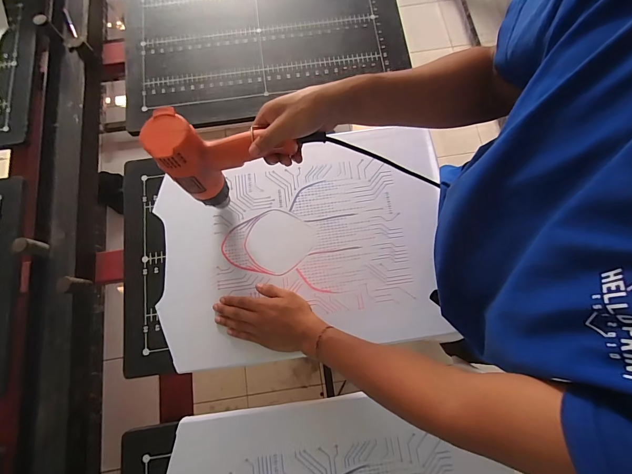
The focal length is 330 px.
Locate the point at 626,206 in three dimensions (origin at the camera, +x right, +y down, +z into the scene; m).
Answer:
(0.192, -0.019, 0.202)

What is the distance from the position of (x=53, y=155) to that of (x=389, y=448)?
81.5 centimetres

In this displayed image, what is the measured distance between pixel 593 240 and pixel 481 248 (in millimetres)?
165

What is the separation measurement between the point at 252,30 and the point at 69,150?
45.8 cm

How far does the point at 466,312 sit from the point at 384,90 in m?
0.305

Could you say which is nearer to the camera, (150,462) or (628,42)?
(628,42)

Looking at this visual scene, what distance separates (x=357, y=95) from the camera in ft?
1.290

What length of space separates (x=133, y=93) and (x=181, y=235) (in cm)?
34.4

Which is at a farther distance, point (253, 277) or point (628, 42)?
point (253, 277)

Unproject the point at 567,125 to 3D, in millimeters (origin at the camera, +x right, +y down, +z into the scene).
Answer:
(198, -88, 257)

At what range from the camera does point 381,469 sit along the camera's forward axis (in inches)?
20.02

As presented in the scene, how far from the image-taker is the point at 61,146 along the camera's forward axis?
648 mm

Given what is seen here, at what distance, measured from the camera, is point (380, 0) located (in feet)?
2.425

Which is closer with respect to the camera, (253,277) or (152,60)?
(253,277)

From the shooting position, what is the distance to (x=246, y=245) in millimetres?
595

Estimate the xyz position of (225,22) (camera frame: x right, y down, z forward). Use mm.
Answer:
(-205, -484, 736)

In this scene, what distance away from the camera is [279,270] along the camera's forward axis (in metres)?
0.583

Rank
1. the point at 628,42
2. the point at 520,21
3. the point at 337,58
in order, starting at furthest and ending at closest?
the point at 337,58 > the point at 520,21 > the point at 628,42

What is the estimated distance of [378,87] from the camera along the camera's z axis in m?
0.400

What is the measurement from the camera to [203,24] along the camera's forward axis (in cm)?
73.3

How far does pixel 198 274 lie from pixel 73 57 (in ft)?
1.865

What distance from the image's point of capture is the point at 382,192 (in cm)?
62.0

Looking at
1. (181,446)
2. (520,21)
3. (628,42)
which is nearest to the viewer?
(628,42)
